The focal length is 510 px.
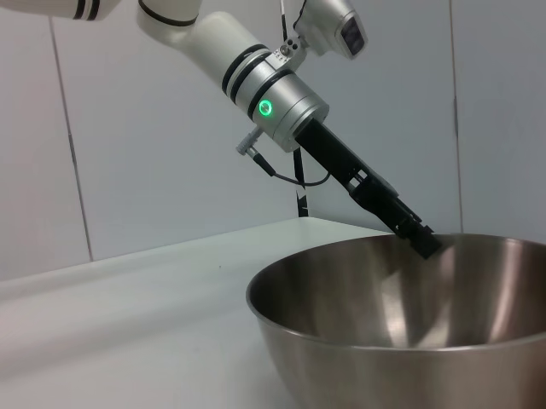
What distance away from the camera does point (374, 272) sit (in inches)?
18.38

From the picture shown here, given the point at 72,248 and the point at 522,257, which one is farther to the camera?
the point at 72,248

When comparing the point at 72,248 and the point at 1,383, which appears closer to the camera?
the point at 1,383

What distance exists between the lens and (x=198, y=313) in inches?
24.53

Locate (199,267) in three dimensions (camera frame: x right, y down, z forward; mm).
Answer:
(-126, 99, 815)

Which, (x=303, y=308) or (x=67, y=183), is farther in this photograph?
(x=67, y=183)

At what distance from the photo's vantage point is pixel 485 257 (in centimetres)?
42.2

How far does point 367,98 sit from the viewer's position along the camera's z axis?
0.850 m

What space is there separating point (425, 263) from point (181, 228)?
2.024 feet

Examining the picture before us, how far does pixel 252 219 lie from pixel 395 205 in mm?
622

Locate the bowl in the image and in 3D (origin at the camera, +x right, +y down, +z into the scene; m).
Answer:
(401,332), at (0.107, 0.111, 0.451)

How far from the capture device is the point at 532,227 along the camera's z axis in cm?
63.8

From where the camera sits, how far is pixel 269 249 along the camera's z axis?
0.879m

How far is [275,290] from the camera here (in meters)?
0.420

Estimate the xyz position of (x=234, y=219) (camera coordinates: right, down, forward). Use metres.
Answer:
(-0.090, 0.028, 1.035)

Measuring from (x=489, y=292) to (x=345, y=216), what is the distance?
0.571 metres

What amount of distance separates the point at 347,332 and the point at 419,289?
7.3cm

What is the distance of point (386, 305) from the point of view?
46.0 centimetres
